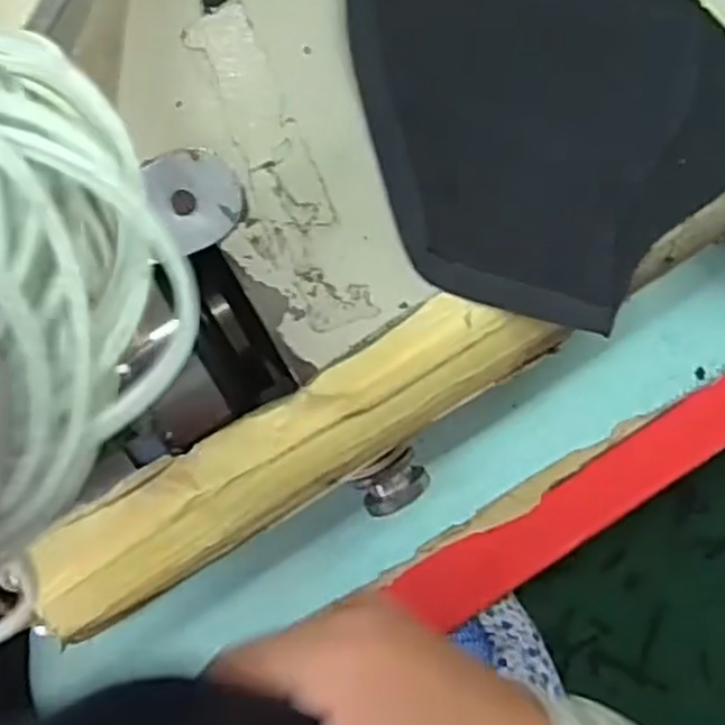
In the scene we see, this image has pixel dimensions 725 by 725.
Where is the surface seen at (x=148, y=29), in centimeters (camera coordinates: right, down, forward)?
(-7.4, -11.5, 26.5)

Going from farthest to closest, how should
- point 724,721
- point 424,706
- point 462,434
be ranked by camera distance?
1. point 724,721
2. point 462,434
3. point 424,706

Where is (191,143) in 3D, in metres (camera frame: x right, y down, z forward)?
(-0.060, -0.077, 0.272)

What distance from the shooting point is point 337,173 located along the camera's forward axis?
28.2 cm

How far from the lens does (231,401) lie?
0.945 ft

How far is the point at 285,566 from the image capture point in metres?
0.438

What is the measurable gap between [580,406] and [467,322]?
18.6 centimetres

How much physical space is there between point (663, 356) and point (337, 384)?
0.254 m

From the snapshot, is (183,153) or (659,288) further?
(659,288)

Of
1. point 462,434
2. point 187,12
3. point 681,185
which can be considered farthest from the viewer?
point 462,434

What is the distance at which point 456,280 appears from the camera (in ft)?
0.955

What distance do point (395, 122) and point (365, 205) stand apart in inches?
1.27

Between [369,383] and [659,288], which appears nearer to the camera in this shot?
[369,383]

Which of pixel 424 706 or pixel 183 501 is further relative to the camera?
pixel 183 501

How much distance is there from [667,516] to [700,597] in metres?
0.143

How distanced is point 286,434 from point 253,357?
3.5 centimetres

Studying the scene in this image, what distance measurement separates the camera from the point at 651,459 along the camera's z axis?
1.584 feet

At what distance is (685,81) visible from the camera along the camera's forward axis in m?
0.292

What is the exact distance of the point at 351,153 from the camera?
28.2 cm

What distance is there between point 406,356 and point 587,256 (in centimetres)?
7.5

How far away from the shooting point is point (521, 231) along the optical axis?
294 mm

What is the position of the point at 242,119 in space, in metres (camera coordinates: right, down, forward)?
(-0.042, -0.086, 0.275)

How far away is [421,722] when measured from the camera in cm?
22.5
